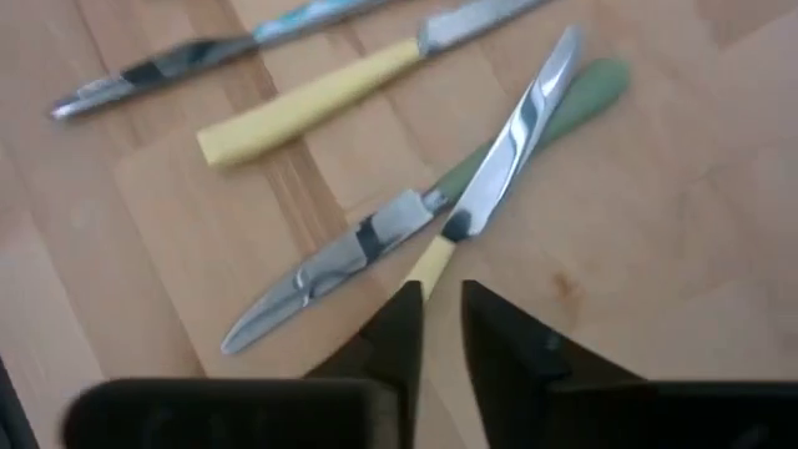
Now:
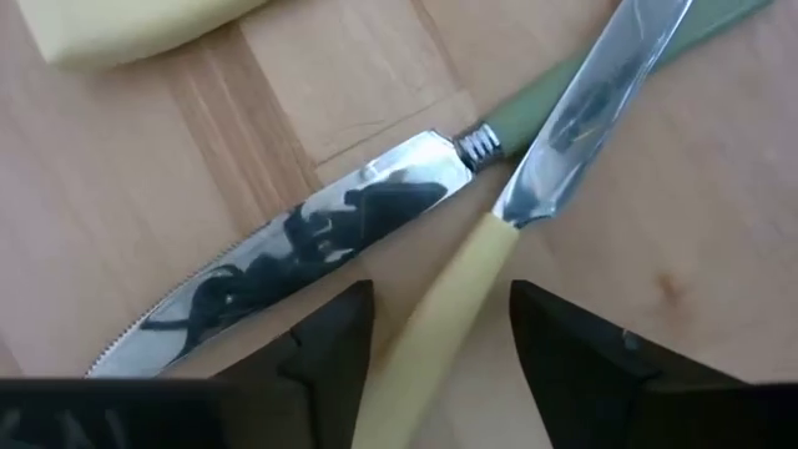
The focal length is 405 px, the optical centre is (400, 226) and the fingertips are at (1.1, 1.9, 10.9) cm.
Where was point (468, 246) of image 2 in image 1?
[423, 257]
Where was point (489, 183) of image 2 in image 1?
[440, 220]
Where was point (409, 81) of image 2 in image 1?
[397, 162]
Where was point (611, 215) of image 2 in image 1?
[523, 237]
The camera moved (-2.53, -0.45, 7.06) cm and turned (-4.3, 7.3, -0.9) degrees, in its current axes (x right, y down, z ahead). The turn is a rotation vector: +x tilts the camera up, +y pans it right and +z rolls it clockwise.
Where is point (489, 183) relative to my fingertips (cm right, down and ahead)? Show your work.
Same point in image 1: (440, 220)
Lens distortion: small
Without the rotation = (440, 220) rotated by (4.3, -7.3, 0.9) degrees = (389, 190)
Parallax in x = 389 - 489 = -100 px
Pixels from centre = 389 - 400 = -11 px
Depth = (focal length * move right - pixels from centre * move ahead) / parallax = (405 * (-2.53) - (-11) * 7.06) / (-100) = (-1024.65 - (-77.66)) / (-100) = -946.99 / (-100) = 9.5 cm
Right of the camera = (x - centre x) * depth / focal length = (489 - 400) * 9.5 / 405 = 2.1 cm
Down from the camera = (y - centre y) * depth / focal length = (183 - 226) * 9.5 / 405 = -1.0 cm
From the fingertips = (right, down, depth) - fingertips = (2.1, -1.0, 9.5) - (1.1, 1.9, 10.9) = (1.0, -2.9, -1.4) cm
Between the fingers? no
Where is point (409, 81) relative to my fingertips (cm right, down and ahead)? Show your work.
Same point in image 1: (397, 162)
Lens distortion: small
Without the rotation = (397, 162) rotated by (4.3, -7.3, 0.9) degrees = (346, 129)
Parallax in x = 346 - 409 = -63 px
Pixels from centre = 346 - 400 = -54 px
Depth = (focal length * move right - pixels from centre * move ahead) / parallax = (405 * (-2.53) - (-54) * 7.06) / (-63) = (-1024.65 - (-381.24)) / (-63) = -643.41 / (-63) = 10.2 cm
Right of the camera = (x - centre x) * depth / focal length = (409 - 400) * 10.2 / 405 = 0.2 cm
Down from the camera = (y - centre y) * depth / focal length = (81 - 226) * 10.2 / 405 = -3.7 cm
From the fingertips = (right, down, depth) - fingertips = (0.2, -3.7, 10.2) - (1.1, 1.9, 10.9) = (-0.9, -5.6, -0.7) cm
Between the fingers? no
